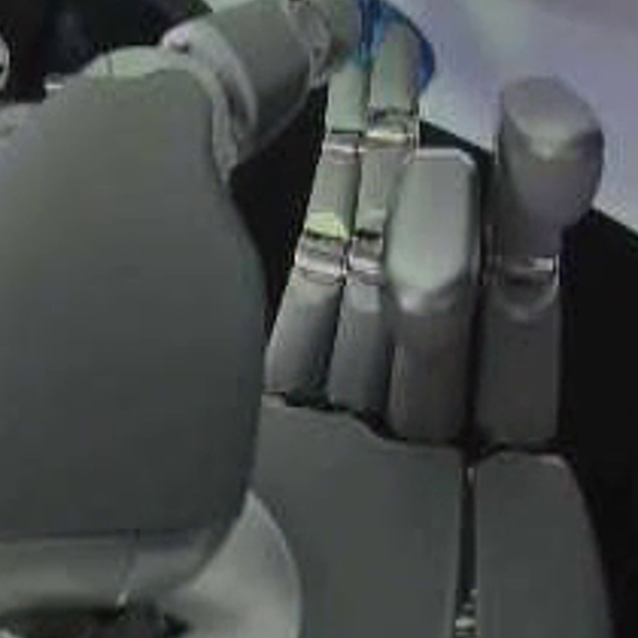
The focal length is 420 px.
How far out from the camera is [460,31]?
13.6 cm

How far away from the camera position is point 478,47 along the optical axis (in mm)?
138

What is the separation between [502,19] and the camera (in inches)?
4.50

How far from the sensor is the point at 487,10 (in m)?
0.115

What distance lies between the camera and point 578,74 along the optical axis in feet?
0.372

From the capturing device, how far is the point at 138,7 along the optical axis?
576mm

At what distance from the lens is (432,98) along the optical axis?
20.5cm

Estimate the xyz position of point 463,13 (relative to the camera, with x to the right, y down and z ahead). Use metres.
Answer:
(0.055, -0.082, 0.125)

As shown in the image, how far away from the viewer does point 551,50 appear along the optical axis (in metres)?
0.112

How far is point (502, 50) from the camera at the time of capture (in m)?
0.129
